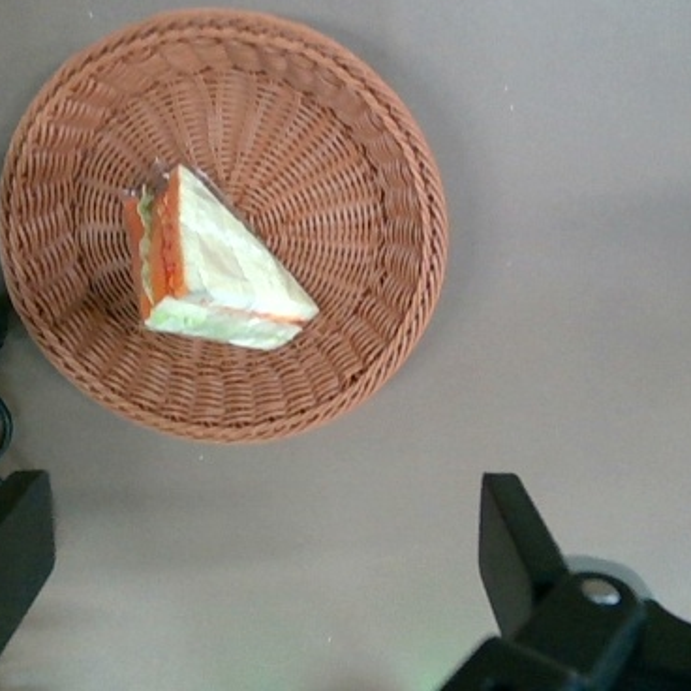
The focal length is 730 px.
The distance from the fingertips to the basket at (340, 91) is 34.4 centimeters.
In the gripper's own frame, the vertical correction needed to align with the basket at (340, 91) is 10.2 centimeters up.
